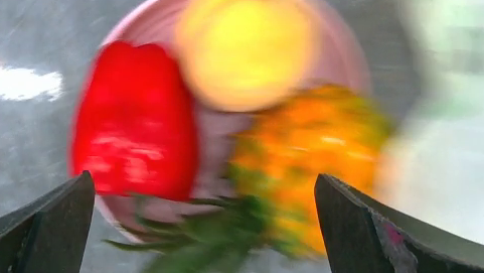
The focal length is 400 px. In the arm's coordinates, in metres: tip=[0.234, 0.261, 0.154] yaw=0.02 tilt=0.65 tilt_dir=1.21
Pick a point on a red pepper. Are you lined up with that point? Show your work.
Red pepper: at (136, 132)
Spot straight below the gripper: (172, 139)
Offset right in the image: about -0.019 m
Offset up in the image: about 0.004 m
Image right, in the arm's axes = (cos(yaw), sin(yaw)) = (cos(0.02), sin(0.02)) = (1.000, 0.020)
Image up, in the arm's axes = (-sin(yaw), cos(yaw)) = (-0.020, 1.000)
Move = offset right * image right + offset up * image up = -0.019 * (1.000, 0.020) + 0.004 * (-0.020, 1.000) = (-0.019, 0.004) m
Goal = tip + move = (0.234, 0.261) + (-0.019, 0.004) = (0.215, 0.265) m
Distance to move = sqrt((-0.019)^2 + 0.004^2) = 0.019 m
Lined up (within 0.02 m)? 0.019 < 0.02, so yes
